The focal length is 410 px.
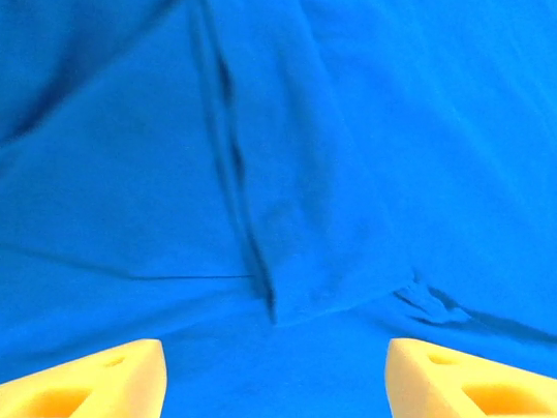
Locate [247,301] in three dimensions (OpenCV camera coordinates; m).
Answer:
(-0.013, 0.040, 0.174)

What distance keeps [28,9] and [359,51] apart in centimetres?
14.7

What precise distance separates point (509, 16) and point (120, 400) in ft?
1.031

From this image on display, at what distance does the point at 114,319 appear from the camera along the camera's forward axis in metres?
0.151

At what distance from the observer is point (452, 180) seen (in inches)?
9.60

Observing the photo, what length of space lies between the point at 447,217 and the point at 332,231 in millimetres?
91

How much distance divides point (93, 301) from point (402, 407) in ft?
0.370

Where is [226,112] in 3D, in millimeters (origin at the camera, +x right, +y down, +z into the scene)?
(-22, -42, 176)

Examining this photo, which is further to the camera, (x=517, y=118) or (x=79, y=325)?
(x=517, y=118)

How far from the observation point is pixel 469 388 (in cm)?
7.1

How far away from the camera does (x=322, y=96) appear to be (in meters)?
0.196

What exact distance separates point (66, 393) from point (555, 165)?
334mm

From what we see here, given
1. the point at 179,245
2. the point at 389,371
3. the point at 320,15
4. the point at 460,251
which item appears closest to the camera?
the point at 389,371

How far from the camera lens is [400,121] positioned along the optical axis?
0.733 feet

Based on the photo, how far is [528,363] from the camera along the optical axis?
0.278 metres

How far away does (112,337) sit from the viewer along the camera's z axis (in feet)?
0.494

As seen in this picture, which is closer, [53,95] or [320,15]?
[53,95]

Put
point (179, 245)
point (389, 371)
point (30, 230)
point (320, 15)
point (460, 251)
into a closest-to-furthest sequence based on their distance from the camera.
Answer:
point (389, 371) < point (30, 230) < point (179, 245) < point (320, 15) < point (460, 251)

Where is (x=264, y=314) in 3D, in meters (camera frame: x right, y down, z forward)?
(-0.006, 0.046, 0.178)

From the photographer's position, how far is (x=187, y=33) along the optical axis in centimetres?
16.6

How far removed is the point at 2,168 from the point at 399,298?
190 mm

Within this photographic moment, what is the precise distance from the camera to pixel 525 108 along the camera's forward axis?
278 millimetres

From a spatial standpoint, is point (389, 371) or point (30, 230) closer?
point (389, 371)
